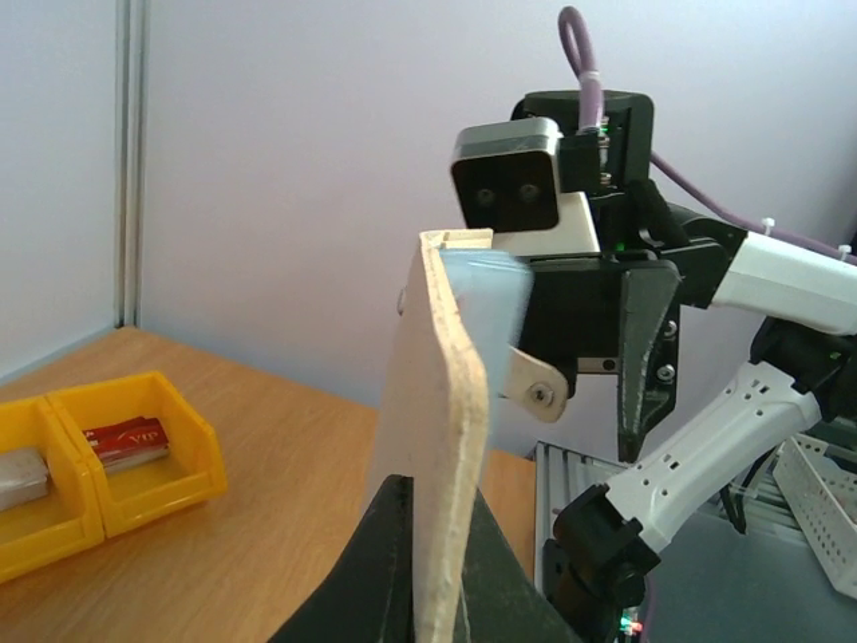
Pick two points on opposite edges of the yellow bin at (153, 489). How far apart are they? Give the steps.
True span ≈ 12.0 cm
Edges: (86, 463), (201, 417)
Span in pixels = √((201 - 86)² + (463 - 417)²) = 124 px
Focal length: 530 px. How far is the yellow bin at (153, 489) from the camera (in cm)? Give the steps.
Distance from the camera = focal length · true span / span in pixels = 530 · 12.0 / 124 = 51.3 cm
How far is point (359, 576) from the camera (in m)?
0.060
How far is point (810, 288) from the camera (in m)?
0.380
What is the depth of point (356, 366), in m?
0.841
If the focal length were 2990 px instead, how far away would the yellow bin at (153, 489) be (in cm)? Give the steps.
Distance from the camera = focal length · true span / span in pixels = 2990 · 12.0 / 124 = 289.4 cm
